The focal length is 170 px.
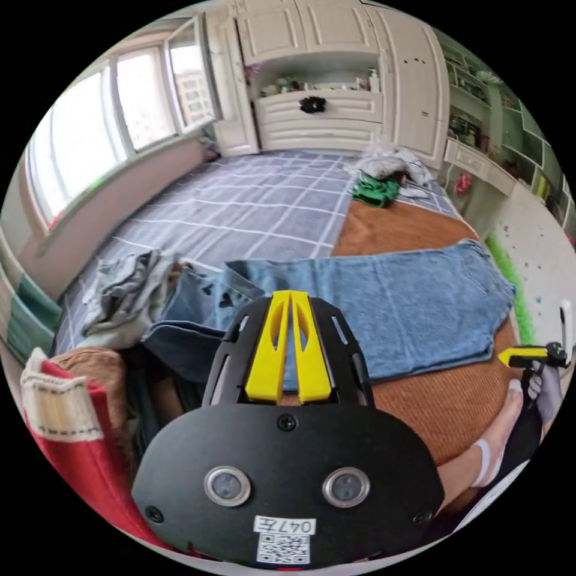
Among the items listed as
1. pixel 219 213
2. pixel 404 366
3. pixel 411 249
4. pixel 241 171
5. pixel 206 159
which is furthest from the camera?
pixel 206 159

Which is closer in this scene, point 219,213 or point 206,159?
point 219,213

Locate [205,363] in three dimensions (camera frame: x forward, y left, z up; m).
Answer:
(0.464, 0.265, -0.222)

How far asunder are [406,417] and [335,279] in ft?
1.83

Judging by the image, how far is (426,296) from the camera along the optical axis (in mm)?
570

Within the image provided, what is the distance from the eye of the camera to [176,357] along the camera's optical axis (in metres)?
0.41

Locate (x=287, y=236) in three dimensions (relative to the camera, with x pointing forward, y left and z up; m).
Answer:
(0.901, 0.014, 0.310)

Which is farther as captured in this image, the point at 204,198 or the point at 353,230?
the point at 204,198

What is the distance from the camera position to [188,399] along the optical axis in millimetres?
408

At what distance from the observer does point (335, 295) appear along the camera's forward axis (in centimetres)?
62.5

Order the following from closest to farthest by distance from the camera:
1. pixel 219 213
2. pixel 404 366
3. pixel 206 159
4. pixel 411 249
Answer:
1. pixel 404 366
2. pixel 411 249
3. pixel 219 213
4. pixel 206 159

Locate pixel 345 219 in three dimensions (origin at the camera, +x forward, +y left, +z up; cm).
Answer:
(95.4, -34.0, 45.0)

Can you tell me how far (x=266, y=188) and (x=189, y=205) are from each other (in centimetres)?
80.7

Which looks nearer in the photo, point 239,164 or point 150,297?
point 150,297

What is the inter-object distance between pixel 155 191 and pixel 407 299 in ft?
10.73

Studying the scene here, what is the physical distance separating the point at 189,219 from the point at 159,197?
5.345 ft

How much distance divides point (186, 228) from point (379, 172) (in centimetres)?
177.2

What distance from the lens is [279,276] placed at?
706 millimetres

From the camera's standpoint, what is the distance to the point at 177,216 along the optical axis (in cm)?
130.0

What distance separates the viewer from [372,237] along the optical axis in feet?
2.72

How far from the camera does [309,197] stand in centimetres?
117.1

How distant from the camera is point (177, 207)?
4.774ft

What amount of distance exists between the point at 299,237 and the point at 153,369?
875 millimetres
